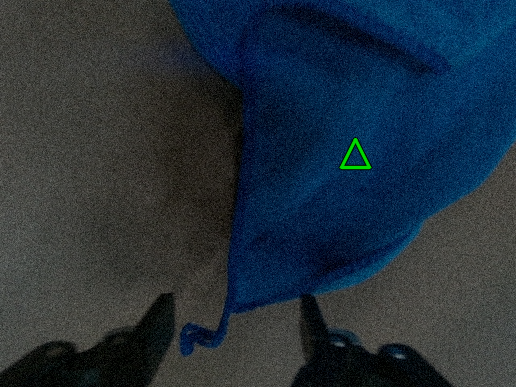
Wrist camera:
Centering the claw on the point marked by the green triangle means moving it 5.2 cm right and 8.0 cm up.
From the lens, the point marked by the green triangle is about 13.6 cm away.
